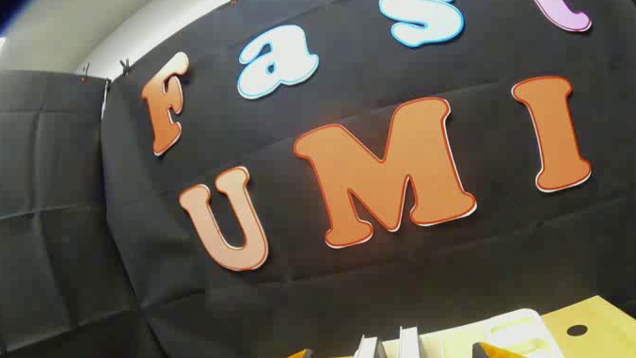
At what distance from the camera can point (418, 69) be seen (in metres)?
0.358

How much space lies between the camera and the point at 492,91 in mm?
338

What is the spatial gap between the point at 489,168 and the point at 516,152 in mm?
47

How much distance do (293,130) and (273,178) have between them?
3.16 inches

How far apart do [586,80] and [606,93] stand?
4.4 cm

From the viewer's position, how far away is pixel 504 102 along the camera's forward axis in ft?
1.102

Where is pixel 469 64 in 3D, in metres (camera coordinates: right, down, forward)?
(0.187, -0.181, 0.338)

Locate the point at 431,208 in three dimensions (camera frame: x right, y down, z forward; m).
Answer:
(0.145, 0.042, 0.366)

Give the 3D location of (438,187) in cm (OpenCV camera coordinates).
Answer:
(15.4, 0.9, 36.4)

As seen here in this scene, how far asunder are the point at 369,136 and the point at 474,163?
0.476ft

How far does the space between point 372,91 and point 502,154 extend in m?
0.198

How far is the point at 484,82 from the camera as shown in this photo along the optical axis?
33.7 cm

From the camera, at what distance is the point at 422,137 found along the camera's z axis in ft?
1.204

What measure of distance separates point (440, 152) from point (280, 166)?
216 millimetres

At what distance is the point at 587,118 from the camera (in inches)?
11.77

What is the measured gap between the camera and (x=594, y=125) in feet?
0.973

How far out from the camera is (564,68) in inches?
11.67

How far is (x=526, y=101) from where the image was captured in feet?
1.064
